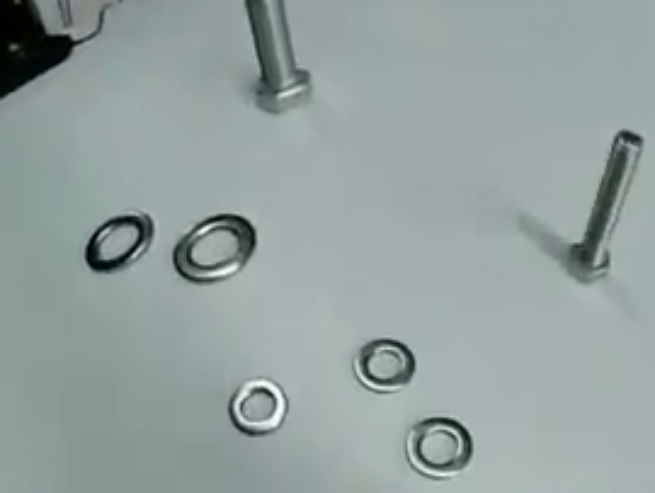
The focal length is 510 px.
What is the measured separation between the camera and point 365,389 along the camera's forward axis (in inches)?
6.21

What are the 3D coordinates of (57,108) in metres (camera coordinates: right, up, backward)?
(-0.208, 0.112, -0.350)

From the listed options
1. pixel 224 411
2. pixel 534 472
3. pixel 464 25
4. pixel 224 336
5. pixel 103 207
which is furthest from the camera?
pixel 464 25

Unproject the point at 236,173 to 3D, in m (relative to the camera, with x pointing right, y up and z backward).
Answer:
(-0.043, 0.035, -0.243)

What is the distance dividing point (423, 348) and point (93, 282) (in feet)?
0.47

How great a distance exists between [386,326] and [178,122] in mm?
187

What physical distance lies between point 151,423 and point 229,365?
1.34 inches

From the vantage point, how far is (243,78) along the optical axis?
310 mm

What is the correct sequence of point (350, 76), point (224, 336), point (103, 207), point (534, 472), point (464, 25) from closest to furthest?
point (534, 472)
point (224, 336)
point (103, 207)
point (350, 76)
point (464, 25)

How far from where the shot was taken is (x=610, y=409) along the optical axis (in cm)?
13.8

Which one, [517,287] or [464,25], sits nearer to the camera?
[517,287]

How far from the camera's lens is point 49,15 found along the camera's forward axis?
169.2 cm

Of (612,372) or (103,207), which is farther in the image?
(103,207)

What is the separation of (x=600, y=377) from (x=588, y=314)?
2.5cm

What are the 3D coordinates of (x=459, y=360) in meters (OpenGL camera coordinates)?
(0.043, -0.036, -0.159)

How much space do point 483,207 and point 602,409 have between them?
95 mm

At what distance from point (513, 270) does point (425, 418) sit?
0.218 feet

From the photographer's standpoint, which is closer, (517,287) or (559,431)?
(559,431)

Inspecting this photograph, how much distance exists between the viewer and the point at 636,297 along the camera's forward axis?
163 mm

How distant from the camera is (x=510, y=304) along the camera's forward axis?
0.17m

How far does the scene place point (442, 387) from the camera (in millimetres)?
154

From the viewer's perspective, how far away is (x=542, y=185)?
0.680 ft

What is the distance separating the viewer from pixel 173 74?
33.7cm
